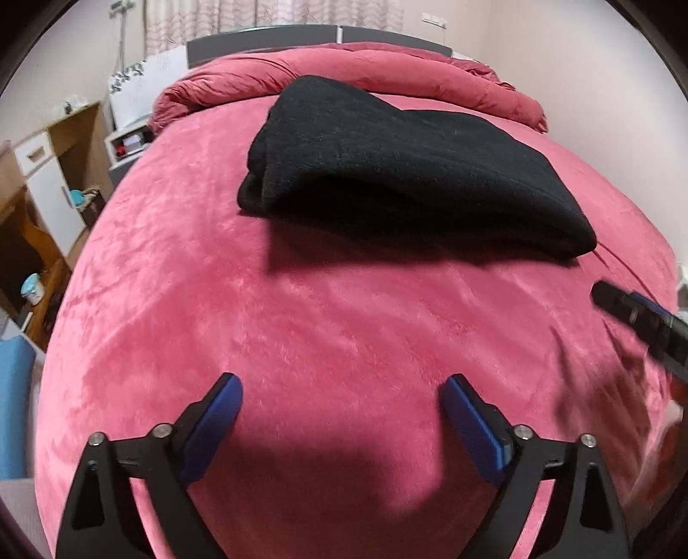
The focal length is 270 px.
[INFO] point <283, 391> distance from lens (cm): 12
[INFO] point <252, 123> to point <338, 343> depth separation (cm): 19
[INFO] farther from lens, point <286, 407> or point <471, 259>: point <471, 259>
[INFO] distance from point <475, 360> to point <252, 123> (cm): 41
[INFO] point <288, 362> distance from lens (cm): 12
